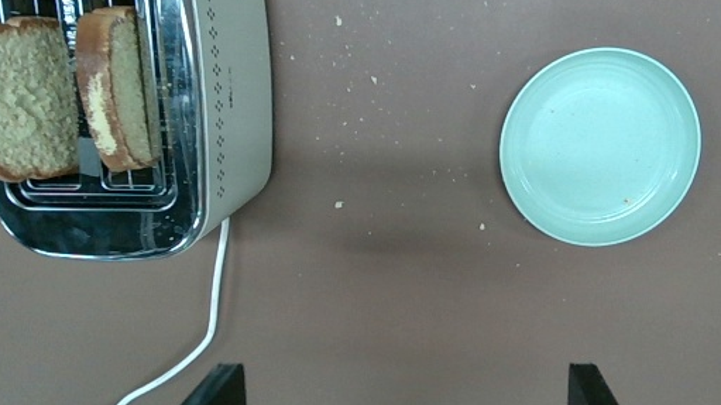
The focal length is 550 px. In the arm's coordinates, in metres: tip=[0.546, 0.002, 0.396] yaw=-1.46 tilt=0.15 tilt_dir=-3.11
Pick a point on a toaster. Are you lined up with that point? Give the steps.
Toaster: at (230, 78)
Where the gripper would land: (437, 135)
Offset right in the image ≈ -0.156 m
Offset up in the image ≈ 0.070 m
Image right, in the arm's axes = (cos(yaw), sin(yaw)) = (cos(-1.46), sin(-1.46)) = (0.111, -0.994)
Image up, in the arm's axes = (-sin(yaw), cos(yaw)) = (0.994, 0.111)
Move = offset right × image right + offset up × image up = -0.156 × (0.111, -0.994) + 0.070 × (0.994, 0.111) = (0.052, 0.163) m
Goal = tip + move = (0.546, 0.002) + (0.052, 0.163) = (0.598, 0.165) m
Length of the move = √(0.052² + 0.163²) = 0.171 m
Lined up (within 0.02 m)? 0.171 ≥ 0.02, so no
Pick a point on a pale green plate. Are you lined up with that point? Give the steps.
Pale green plate: at (600, 146)
Where the gripper would land: (437, 135)
Offset right in the image ≈ 0.163 m
Offset up in the image ≈ -0.014 m
Image right, in the arm's axes = (cos(yaw), sin(yaw)) = (cos(-1.46), sin(-1.46)) = (0.111, -0.994)
Image up, in the arm's axes = (-sin(yaw), cos(yaw)) = (0.994, 0.111)
Move = offset right × image right + offset up × image up = 0.163 × (0.111, -0.994) + (-0.014) × (0.994, 0.111) = (0.004, -0.164) m
Goal = tip + move = (0.546, 0.002) + (0.004, -0.164) = (0.550, -0.162) m
Length of the move = √(0.004² + (-0.164)²) = 0.164 m
Lined up (within 0.02 m)? 0.164 ≥ 0.02, so no
